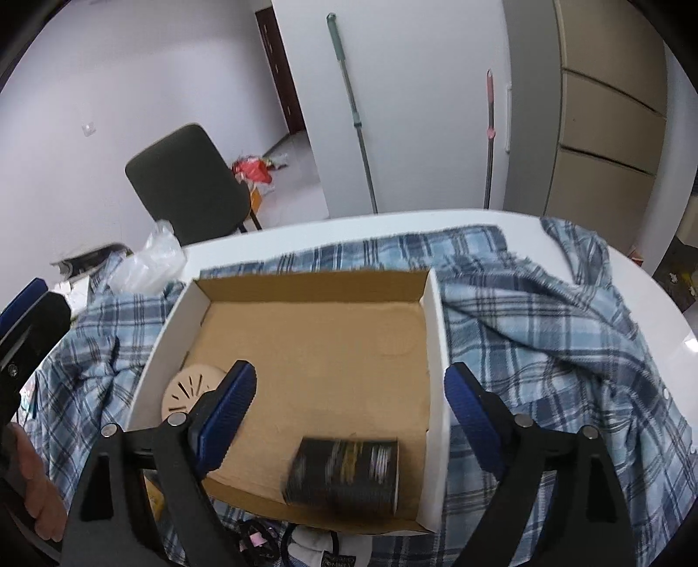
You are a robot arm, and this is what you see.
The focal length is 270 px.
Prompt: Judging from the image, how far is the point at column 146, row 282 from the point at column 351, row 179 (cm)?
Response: About 115.4 cm apart.

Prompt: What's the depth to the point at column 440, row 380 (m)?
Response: The camera is 0.150 m from the point at column 440, row 380.

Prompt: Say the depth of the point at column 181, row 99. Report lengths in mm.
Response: 1523 mm or so.

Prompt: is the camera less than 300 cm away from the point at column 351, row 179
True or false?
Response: True.

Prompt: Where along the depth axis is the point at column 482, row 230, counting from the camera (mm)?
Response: I'd estimate 281 mm.

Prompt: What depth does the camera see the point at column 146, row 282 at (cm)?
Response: 30.2 cm from the camera.

